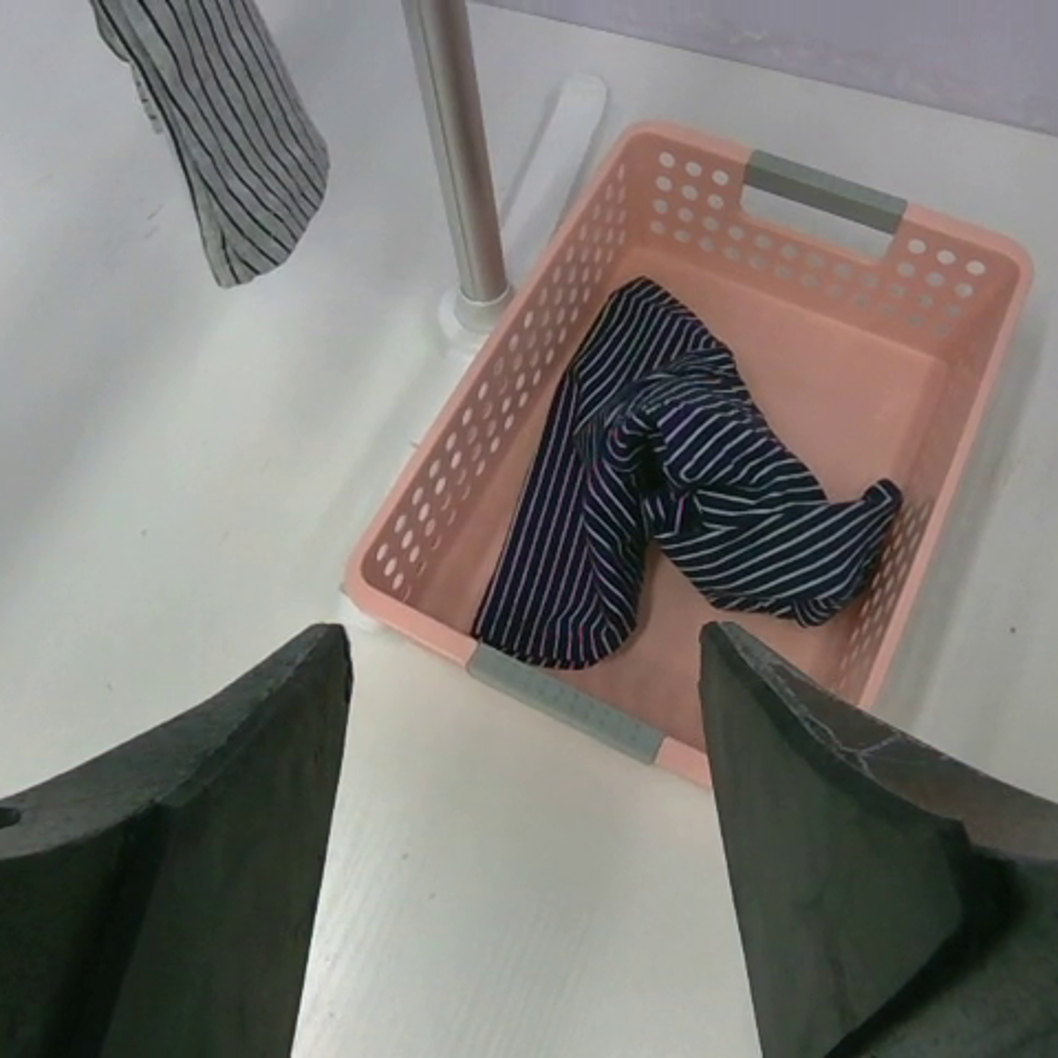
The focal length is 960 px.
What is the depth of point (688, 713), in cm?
43.9
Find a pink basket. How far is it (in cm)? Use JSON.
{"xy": [869, 340], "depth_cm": 52.0}
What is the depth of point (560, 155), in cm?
56.7
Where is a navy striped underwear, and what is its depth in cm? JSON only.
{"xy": [668, 468], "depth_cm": 38.8}
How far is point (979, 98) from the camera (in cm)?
58.0
